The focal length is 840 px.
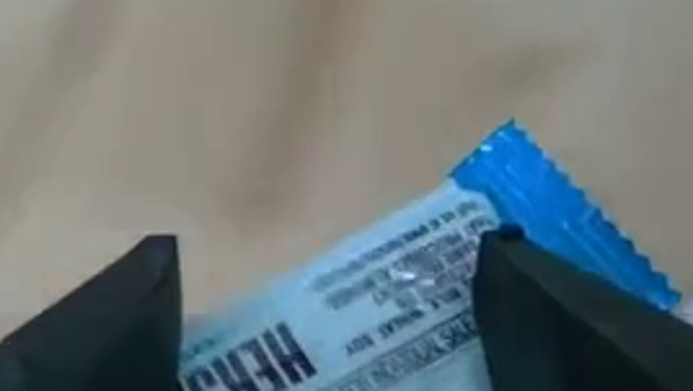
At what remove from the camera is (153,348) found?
3.47 inches

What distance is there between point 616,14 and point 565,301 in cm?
8.0

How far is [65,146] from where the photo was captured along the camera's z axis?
127 mm

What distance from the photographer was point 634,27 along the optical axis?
149mm

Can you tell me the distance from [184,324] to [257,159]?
0.105 feet

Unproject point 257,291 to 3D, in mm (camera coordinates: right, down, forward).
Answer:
(-12, 12, 110)

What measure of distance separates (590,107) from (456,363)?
0.175ft

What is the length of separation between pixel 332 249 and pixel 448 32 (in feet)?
0.167

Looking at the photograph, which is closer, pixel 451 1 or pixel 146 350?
pixel 146 350

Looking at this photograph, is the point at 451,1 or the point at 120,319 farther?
the point at 451,1

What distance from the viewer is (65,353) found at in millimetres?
72

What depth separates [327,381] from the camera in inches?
4.09

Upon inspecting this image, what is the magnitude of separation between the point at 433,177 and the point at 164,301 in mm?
50

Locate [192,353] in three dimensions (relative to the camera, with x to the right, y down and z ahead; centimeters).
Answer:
(-1.9, 1.9, 10.4)

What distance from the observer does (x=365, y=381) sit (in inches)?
4.11

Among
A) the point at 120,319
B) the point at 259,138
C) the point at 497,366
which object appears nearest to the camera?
the point at 120,319

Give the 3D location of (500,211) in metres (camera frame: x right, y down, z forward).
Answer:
(0.020, 0.002, 0.117)

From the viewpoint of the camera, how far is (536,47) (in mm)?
144

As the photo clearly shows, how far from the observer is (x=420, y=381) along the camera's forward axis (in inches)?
4.14

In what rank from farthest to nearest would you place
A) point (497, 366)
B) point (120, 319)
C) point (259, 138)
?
point (259, 138), point (497, 366), point (120, 319)

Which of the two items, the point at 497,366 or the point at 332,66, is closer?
the point at 497,366

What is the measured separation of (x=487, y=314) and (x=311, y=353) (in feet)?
0.072

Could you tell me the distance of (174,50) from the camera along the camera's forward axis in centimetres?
13.9
